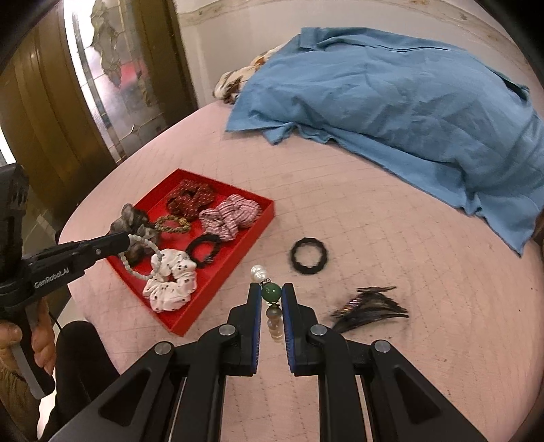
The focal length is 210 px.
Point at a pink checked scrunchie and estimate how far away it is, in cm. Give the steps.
Position in the image: (237, 212)
Endpoints: (205, 232), (257, 203)
Apparent size = √((257 - 205)² + (232 - 203)²) = 60 px
Actual size ≈ 9.2 cm
Depth = focal length × actual size / apparent size = 210 × 9.2 / 60 = 32.2 cm
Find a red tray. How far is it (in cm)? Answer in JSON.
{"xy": [191, 312], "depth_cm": 22.9}
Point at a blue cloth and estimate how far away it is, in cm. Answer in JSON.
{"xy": [416, 106], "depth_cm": 30.7}
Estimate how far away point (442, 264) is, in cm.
26.1
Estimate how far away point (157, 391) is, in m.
0.04
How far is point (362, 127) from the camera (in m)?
0.42
